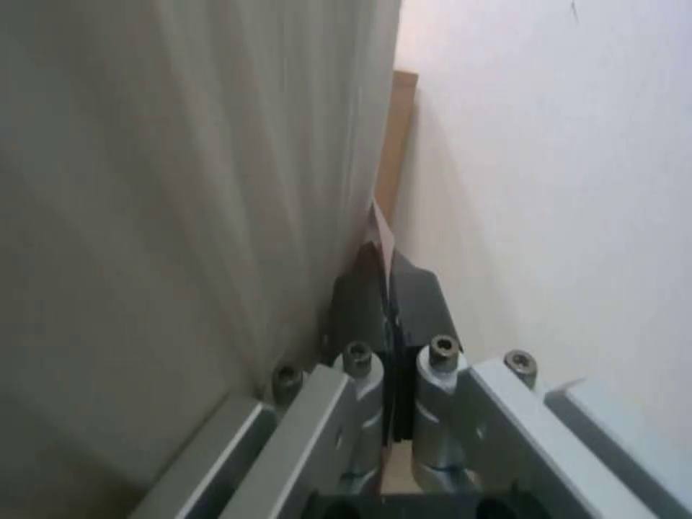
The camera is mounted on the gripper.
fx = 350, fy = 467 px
Question: I need to know if the spot at pixel (634, 287) is closer than 90 cm to the camera.
Answer: yes

Question: quick q: the spot at pixel (432, 117) under 100 cm from the cam?
Answer: yes

Question: Less than 100 cm between the lens and the spot at pixel (611, 42)?
Answer: yes

Question: How far into the scene is the spot at pixel (417, 29), counting from the camera (centimeters)? Just the number.
Answer: 52.7

